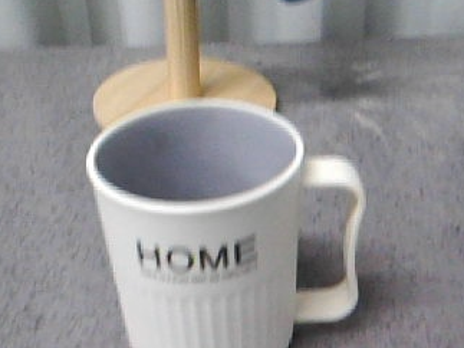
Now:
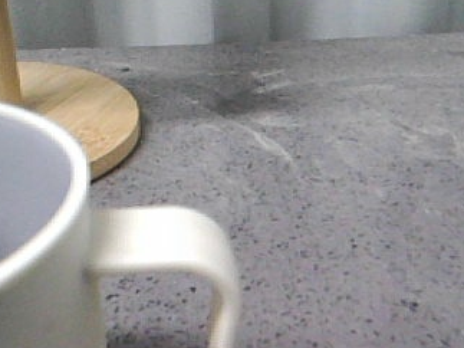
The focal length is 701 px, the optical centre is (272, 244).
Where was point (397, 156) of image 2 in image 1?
[456, 132]
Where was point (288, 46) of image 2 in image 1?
[380, 44]
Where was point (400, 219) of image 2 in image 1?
[454, 175]
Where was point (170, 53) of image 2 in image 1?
[288, 47]
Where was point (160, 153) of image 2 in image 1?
hidden
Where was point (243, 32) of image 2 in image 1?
[344, 30]
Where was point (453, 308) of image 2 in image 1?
out of view
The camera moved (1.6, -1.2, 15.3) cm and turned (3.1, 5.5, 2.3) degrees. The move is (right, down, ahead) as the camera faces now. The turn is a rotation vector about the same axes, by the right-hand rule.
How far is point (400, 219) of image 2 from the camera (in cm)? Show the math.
Match in image 1: (454, 175)
Lens distortion: small
Corrected for the turn = (454, 175) rotated by (-3.1, -5.5, -2.3) degrees = (381, 208)
Parallax in x = 381 - 400 = -19 px
Pixels from centre = 381 - 272 = 109 px
Depth = (focal length · move right - pixels from centre · move ahead) / parallax = (701 · 1.6 - 109 · 15.3) / (-19) = (1121.6 - 1667.7) / (-19) = -546.1 / (-19) = 28.7 cm
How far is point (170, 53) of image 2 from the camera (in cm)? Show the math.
Match in image 1: (288, 47)
Lens distortion: small
Corrected for the turn = (288, 47) rotated by (-3.1, -5.5, -2.3) degrees = (214, 88)
Parallax in x = 214 - 170 = 44 px
Pixels from centre = 214 - 272 = -58 px
Depth = (focal length · move right - pixels from centre · move ahead) / parallax = (701 · 1.6 - (-58) · 15.3) / 44 = (1121.6 - (-887.4)) / 44 = 2009 / 44 = 45.7 cm
